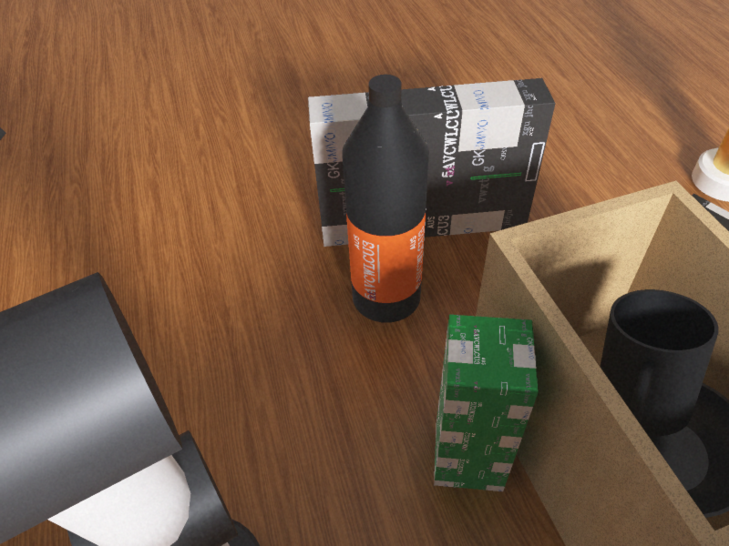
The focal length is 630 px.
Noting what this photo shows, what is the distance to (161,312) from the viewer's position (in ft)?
2.640

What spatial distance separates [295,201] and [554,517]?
1.806 feet

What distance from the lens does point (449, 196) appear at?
2.692 feet

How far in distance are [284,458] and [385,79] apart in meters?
0.401

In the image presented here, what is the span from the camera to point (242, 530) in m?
0.590

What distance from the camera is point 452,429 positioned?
21.62 inches

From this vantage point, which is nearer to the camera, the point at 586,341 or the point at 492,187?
the point at 586,341

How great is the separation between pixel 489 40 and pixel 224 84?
511 mm

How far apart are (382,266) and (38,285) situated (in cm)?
47.6

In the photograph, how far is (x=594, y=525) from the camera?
1.744ft

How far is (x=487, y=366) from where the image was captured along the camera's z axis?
0.504 meters

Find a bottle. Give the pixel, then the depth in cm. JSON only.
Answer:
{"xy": [385, 205], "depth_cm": 63.1}

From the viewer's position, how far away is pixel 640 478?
0.441 metres

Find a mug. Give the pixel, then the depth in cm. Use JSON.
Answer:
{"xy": [656, 365], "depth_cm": 49.7}

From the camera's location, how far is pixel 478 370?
50.2cm

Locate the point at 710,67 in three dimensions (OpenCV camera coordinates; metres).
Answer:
(0.619, -0.368, 1.127)

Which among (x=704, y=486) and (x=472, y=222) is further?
(x=472, y=222)

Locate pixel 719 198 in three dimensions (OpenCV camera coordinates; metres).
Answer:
(0.508, -0.106, 0.901)

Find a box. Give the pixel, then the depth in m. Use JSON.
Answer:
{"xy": [484, 400], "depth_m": 0.507}
